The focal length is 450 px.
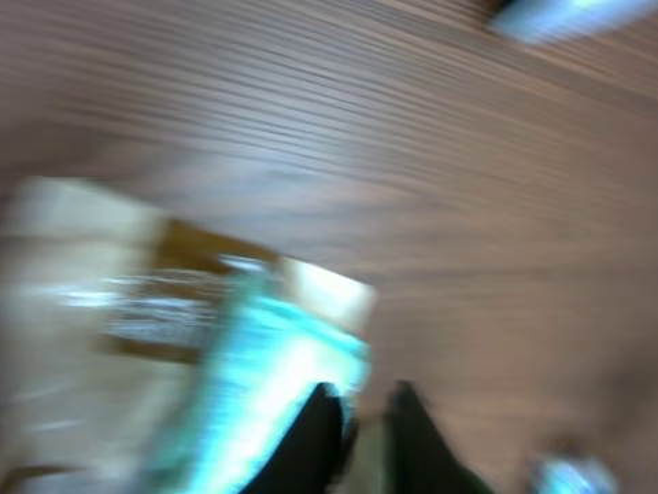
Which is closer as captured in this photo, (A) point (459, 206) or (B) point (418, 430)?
(B) point (418, 430)

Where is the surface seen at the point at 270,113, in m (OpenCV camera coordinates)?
(-0.027, -0.063, 0.212)

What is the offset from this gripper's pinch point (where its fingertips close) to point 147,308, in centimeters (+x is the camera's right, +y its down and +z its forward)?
(-8.0, -0.8, 9.7)

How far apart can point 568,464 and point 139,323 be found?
1.005 ft

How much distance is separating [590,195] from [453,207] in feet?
0.343

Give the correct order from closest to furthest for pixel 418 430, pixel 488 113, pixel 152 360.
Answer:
pixel 418 430 < pixel 152 360 < pixel 488 113

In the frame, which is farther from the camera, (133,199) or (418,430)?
(133,199)

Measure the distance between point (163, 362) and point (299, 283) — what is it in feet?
0.235

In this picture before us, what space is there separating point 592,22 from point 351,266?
187 millimetres

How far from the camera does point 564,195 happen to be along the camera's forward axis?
0.273 m

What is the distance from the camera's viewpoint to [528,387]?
0.948ft

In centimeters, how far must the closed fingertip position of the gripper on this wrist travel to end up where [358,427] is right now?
17.1

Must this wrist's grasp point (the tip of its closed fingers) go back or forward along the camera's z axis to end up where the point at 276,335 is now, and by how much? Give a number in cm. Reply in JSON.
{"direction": "forward", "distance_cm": 10.0}

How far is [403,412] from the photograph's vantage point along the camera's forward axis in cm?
7.7

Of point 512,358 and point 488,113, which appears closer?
point 488,113

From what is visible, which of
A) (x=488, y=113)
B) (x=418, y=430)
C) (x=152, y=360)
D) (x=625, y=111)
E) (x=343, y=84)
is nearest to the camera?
(x=418, y=430)

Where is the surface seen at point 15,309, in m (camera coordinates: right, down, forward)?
(-0.125, 0.025, 0.183)

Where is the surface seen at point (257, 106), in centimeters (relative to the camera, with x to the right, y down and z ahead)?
(-3.3, -6.6, 21.0)

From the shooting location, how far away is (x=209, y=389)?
0.189 meters

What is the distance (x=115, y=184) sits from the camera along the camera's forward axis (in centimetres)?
19.7

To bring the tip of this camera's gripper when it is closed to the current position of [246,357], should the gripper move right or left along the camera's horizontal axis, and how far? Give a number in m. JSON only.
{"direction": "left", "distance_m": 0.039}

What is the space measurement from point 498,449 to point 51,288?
274 millimetres

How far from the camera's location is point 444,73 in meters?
0.236

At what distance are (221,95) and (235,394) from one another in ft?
0.432

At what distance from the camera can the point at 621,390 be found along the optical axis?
1.044 ft

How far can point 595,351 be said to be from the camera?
0.303 meters

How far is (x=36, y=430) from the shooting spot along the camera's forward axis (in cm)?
17.2
